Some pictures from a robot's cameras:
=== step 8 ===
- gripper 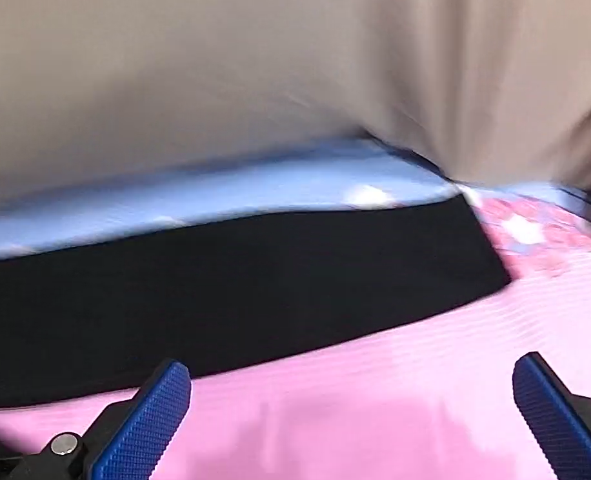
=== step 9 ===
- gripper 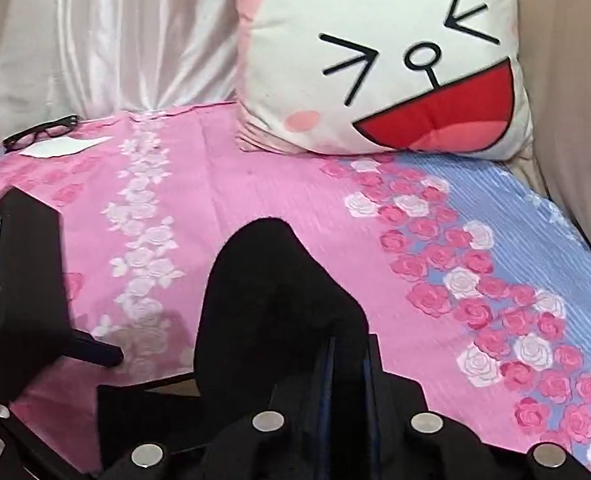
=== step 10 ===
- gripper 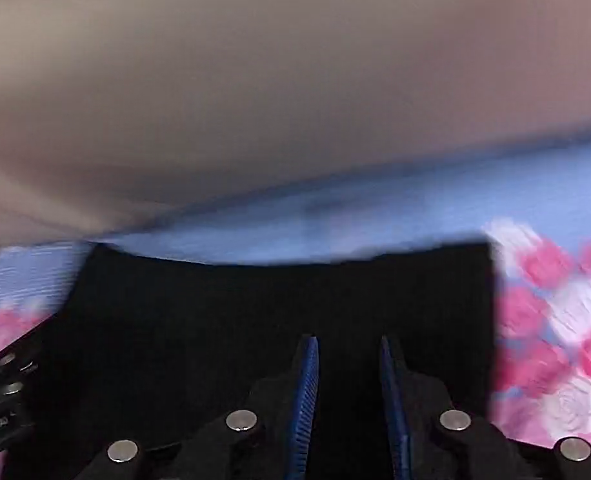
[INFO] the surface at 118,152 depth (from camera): 0.200 m
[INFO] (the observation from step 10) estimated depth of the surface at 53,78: 0.153 m
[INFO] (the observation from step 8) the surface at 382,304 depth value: 0.276 m
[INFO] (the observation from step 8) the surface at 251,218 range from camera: 0.335 m
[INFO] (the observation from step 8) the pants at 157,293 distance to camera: 0.280 m
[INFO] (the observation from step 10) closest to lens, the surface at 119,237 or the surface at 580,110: the surface at 580,110
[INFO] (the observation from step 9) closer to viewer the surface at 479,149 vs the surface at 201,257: the surface at 201,257
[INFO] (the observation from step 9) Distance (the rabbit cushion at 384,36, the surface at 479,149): 0.188 m
